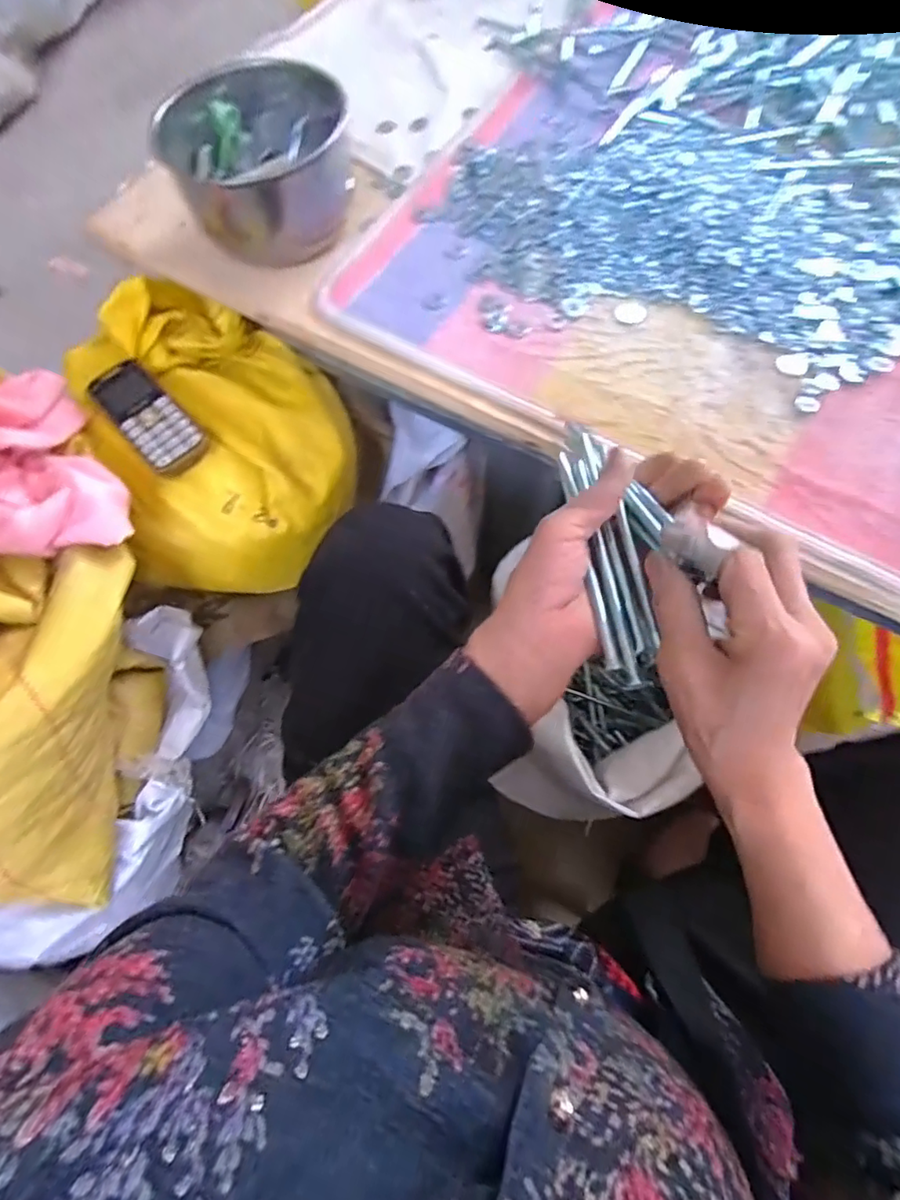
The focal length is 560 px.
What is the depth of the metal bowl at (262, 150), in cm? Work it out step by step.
Endpoints: (262, 57), (262, 267)
Real size ~ 19.5 cm
Apparent size = 267 - 57 = 210 px
Distance = focal length * real size / apparent size = 560 * 19.5 / 210 = 52.0 cm
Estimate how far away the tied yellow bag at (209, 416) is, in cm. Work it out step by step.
Endpoints: (173, 283), (173, 589)
Real size ~ 30.1 cm
Apparent size = 589 - 283 = 306 px
Distance = focal length * real size / apparent size = 560 * 30.1 / 306 = 55.1 cm
